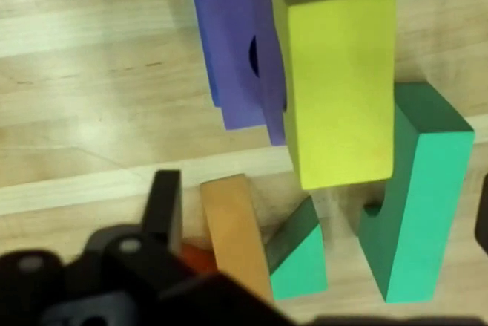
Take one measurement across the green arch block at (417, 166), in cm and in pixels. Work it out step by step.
Actual size ≈ 15.4 cm
Endpoints: (383, 297), (437, 92)
Size in the image = √((437 − 383)² + (297 − 92)²) = 212 px
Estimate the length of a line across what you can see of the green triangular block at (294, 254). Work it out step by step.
Actual size ≈ 6.6 cm
Endpoints: (289, 215), (301, 296)
Size in the image = √((301 − 289)² + (296 − 215)²) = 82 px
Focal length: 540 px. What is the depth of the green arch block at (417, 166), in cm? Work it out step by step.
Depth = focal length × actual size / size in the image = 540 × 15.4 / 212 = 39.2 cm
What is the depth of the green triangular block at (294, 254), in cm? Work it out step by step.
Depth = focal length × actual size / size in the image = 540 × 6.6 / 82 = 43.5 cm
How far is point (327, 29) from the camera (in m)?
0.19
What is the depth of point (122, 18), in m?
0.36
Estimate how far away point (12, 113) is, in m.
0.39
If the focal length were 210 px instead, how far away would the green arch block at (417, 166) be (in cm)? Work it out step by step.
Depth = focal length × actual size / size in the image = 210 × 15.4 / 212 = 15.3 cm
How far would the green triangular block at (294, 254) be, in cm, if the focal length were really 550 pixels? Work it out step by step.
Depth = focal length × actual size / size in the image = 550 × 6.6 / 82 = 44.3 cm
